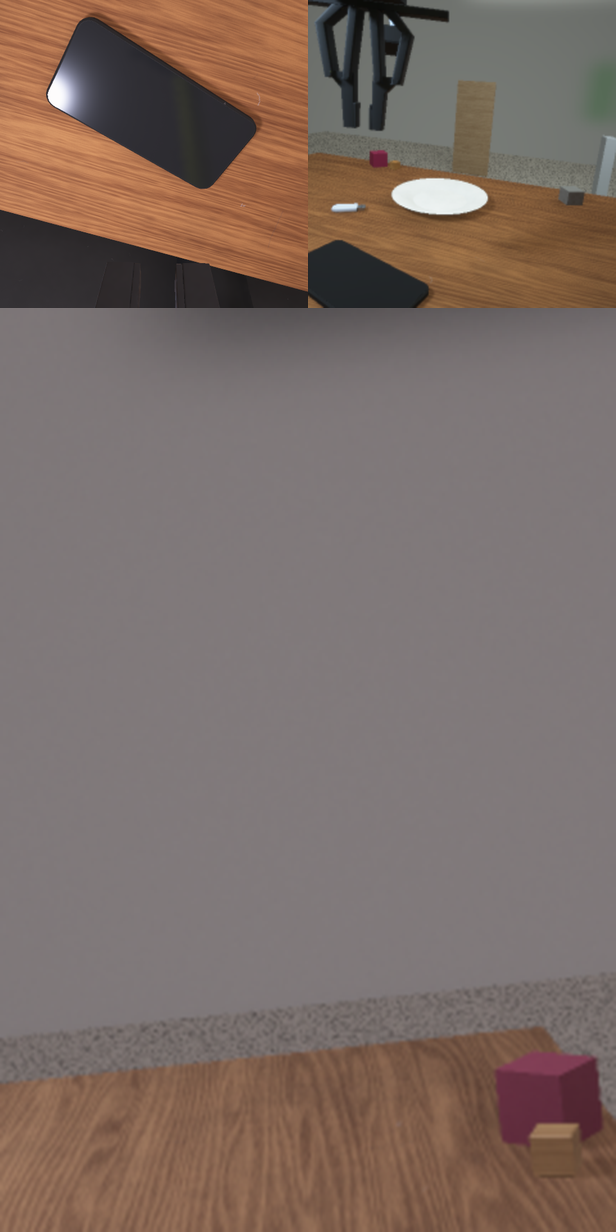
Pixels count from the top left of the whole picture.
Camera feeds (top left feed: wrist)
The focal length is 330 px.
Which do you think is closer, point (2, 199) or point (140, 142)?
point (140, 142)

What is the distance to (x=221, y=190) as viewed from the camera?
0.931ft

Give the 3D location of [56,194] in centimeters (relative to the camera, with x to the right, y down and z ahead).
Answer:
(-8.7, 3.6, 29.7)

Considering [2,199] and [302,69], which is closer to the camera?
[302,69]

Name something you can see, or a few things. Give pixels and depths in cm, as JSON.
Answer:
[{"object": "phone", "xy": [147, 105], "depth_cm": 24.5}]

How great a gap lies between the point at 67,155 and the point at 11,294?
0.216 metres

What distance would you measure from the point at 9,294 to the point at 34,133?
0.224m

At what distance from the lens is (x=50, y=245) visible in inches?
18.29

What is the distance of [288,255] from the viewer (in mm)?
312

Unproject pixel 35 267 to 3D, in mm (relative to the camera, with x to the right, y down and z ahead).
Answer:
(-152, 146, 427)

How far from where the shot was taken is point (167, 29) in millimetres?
227

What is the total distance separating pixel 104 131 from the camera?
0.257m

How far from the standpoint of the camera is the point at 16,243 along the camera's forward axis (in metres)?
0.451

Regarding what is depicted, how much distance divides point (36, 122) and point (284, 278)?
27.6cm

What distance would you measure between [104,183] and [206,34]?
148mm

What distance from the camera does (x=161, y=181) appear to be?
284mm

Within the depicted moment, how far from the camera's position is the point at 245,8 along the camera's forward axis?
21.8 cm
